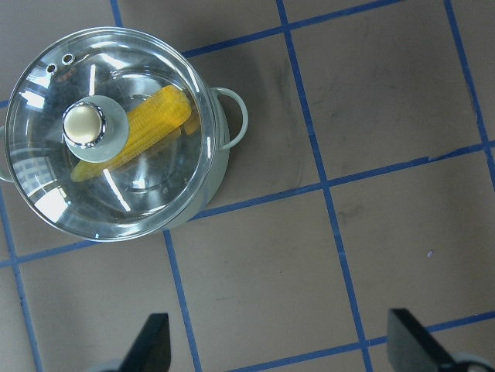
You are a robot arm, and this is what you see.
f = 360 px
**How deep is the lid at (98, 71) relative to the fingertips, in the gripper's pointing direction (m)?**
0.291 metres

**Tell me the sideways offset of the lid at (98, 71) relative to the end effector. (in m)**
left by 0.196 metres

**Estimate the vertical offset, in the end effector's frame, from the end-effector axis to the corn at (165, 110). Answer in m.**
up by 0.124 metres

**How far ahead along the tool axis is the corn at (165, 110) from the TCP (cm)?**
28.4 centimetres

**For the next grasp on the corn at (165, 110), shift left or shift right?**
left

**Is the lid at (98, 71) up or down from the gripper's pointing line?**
up

